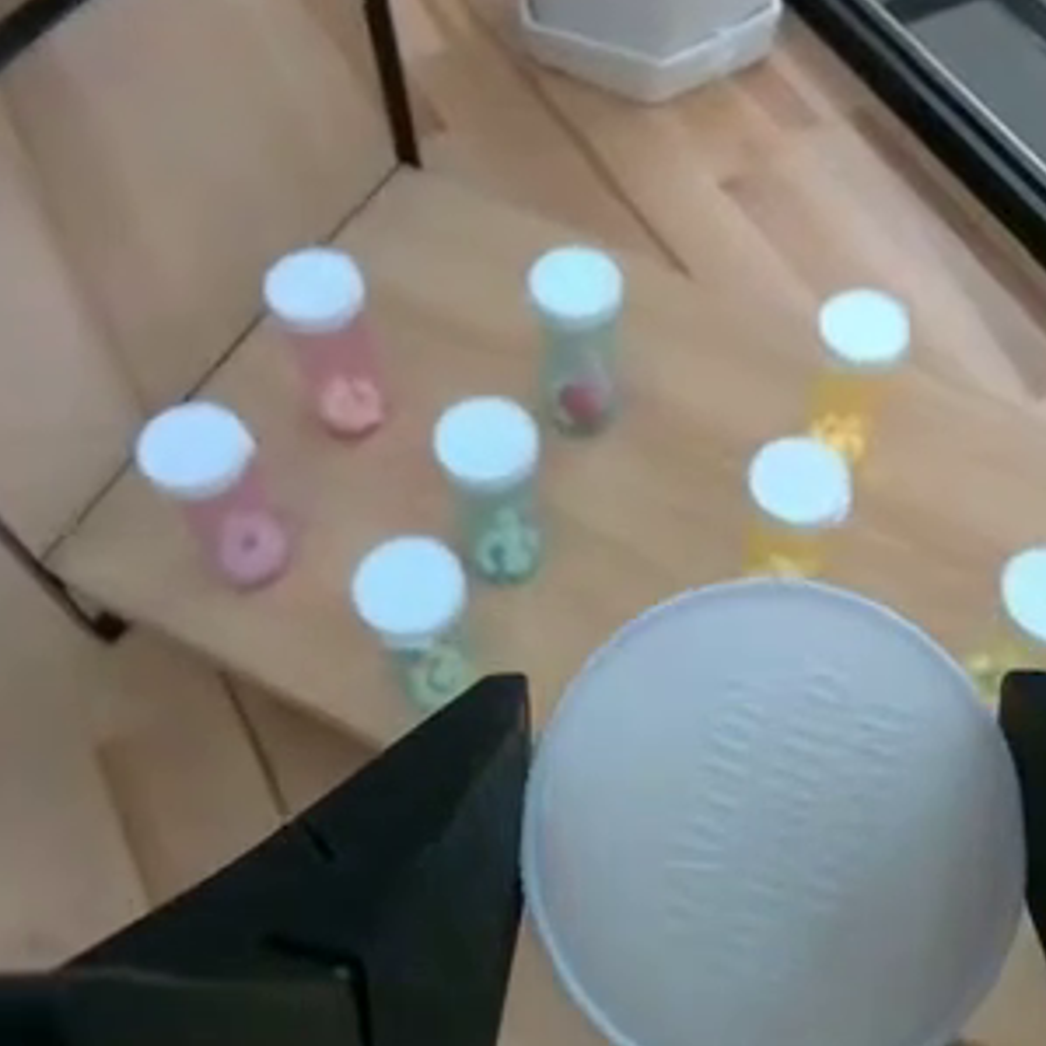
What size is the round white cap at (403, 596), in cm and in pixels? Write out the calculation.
Real size ~ 2.6 cm
Edge pixels: (373, 627), (449, 550)
Apparent size = sqrt((449 - 373)**2 + (627 - 550)**2) = 108 px
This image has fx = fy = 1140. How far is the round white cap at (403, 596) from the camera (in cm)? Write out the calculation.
Distance = focal length * real size / apparent size = 1140 * 2.6 / 108 = 27.4 cm
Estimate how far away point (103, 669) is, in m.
0.367
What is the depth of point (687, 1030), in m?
0.089
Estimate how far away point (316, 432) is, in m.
0.364
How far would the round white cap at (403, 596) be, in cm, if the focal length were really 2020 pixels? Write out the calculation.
Distance = focal length * real size / apparent size = 2020 * 2.6 / 108 = 48.6 cm
